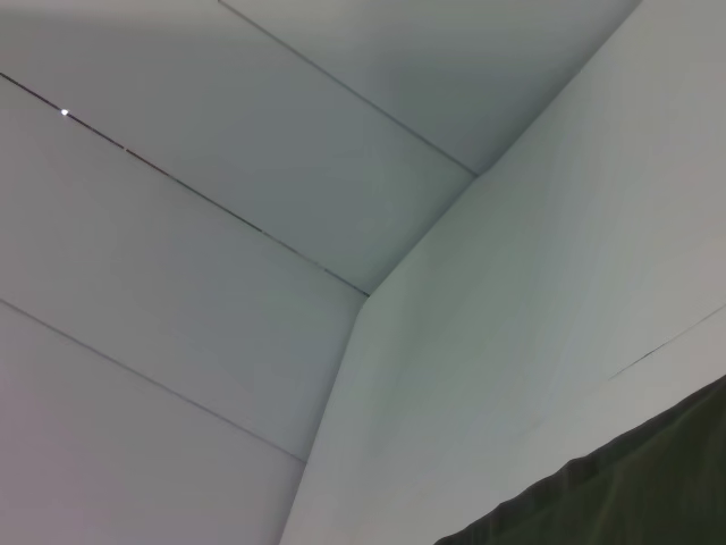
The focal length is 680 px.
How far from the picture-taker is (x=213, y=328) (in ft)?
3.901

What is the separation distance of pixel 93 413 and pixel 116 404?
1.37 inches

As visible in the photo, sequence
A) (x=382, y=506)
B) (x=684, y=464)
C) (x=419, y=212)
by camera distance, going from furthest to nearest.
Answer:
1. (x=419, y=212)
2. (x=382, y=506)
3. (x=684, y=464)

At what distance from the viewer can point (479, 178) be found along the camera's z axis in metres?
1.128

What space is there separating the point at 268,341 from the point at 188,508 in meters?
0.323

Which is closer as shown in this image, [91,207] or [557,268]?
[557,268]

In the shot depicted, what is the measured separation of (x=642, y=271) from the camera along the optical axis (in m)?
0.538

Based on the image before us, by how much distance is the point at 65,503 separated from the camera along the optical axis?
93.5 centimetres

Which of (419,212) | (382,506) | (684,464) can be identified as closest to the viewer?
(684,464)

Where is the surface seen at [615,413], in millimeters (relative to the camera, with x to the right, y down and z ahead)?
(167, 93, 470)

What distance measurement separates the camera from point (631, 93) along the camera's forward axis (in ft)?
2.477

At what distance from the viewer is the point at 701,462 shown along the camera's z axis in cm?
37.8

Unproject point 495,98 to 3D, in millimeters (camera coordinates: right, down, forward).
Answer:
(187, -266, 1030)

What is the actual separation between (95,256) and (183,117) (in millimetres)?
275

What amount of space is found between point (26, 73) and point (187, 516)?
0.782m

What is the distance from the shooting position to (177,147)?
48.26 inches

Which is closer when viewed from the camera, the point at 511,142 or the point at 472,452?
the point at 472,452

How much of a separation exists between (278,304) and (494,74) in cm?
56.8

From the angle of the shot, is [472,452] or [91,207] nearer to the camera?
[472,452]

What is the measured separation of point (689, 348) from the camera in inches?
17.32

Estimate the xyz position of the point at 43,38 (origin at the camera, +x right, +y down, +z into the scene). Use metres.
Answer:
(-0.529, -0.386, 1.125)

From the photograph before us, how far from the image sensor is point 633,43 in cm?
83.0

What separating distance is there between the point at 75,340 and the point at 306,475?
41.3 cm
